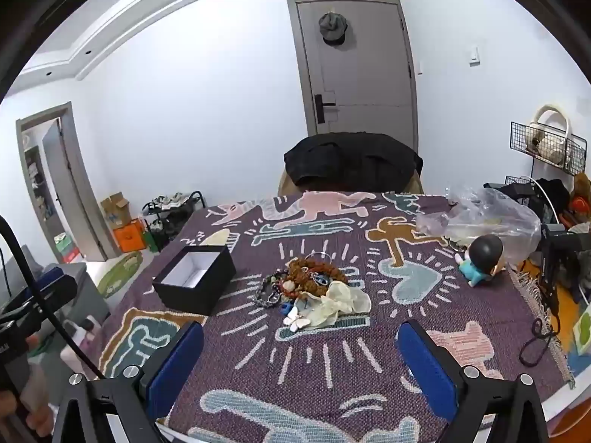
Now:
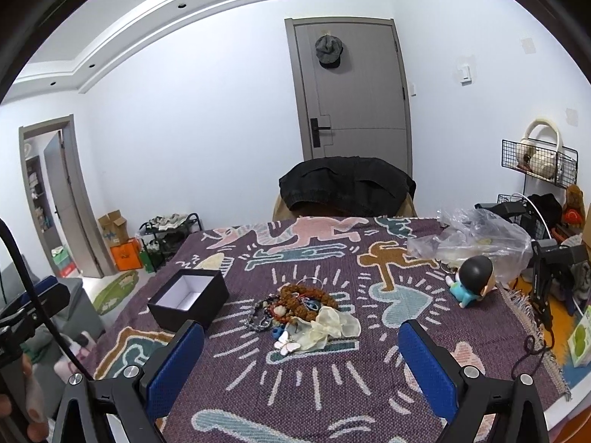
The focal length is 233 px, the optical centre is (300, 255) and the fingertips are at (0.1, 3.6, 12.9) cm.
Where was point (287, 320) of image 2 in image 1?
[296, 295]
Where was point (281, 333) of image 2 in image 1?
[291, 308]
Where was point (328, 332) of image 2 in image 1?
[339, 308]
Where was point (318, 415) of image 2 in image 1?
[329, 394]
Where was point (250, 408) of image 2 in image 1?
[260, 387]
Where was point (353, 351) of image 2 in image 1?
[364, 327]
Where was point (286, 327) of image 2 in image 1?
[296, 303]
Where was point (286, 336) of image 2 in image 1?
[296, 311]
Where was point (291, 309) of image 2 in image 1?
[301, 284]
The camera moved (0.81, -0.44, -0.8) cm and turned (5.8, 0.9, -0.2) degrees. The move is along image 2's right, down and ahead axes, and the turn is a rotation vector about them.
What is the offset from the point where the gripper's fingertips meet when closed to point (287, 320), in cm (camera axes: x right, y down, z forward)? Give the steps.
Match in image 1: (296, 295)
Lens distortion: small
Without the rotation = (296, 295) rotated by (-5.8, -0.9, 0.2) degrees = (292, 320)
Parallax in x = 292 - 287 = 5 px, too small to triangulate
Depth ≈ 33.1 cm
Right of the camera ≈ -1.9 cm
Down from the camera ≈ 9.5 cm
Offset = (right, down, depth) - fingertips = (-1.9, 9.5, 33.1) - (0.1, 3.6, 12.9) = (-2.0, 5.9, 20.2) cm
Would the fingertips close on that exact spot? no
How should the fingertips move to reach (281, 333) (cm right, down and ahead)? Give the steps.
Match in image 1: (291, 308)
Lens distortion: small
Without the rotation = (291, 308) rotated by (-5.8, -0.9, 0.2) degrees = (287, 333)
Parallax in x = 287 - 281 = 6 px, too small to triangulate
Depth ≈ 32.3 cm
Right of the camera ≈ -2.7 cm
Down from the camera ≈ 11.2 cm
Offset = (right, down, depth) - fingertips = (-2.7, 11.2, 32.3) - (0.1, 3.6, 12.9) = (-2.8, 7.6, 19.4) cm
Would the fingertips close on that exact spot? no
